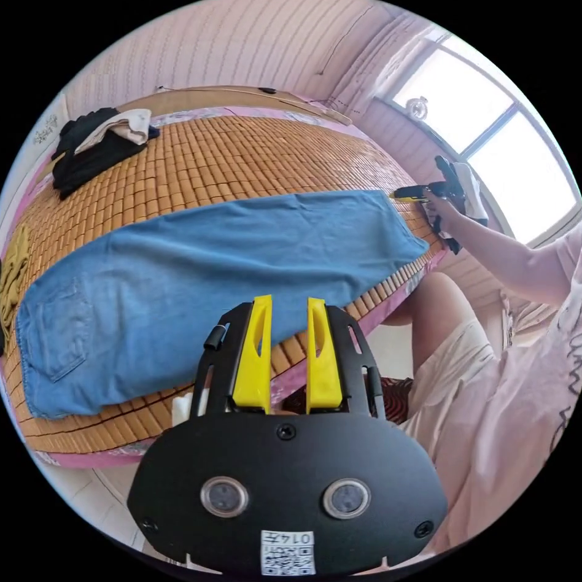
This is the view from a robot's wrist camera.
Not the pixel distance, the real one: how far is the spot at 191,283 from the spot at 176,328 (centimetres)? Somewhere around 6.4 cm.
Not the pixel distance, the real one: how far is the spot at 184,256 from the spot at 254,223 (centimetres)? Somewhere around 12.8 cm.
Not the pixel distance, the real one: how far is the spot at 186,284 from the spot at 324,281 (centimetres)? Somewhere around 21.1 cm.
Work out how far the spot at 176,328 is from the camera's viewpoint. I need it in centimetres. The camera is 18.5 cm from the spot at 176,328.
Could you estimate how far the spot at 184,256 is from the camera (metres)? 0.219 m, roughly.
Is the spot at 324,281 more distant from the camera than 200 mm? Yes
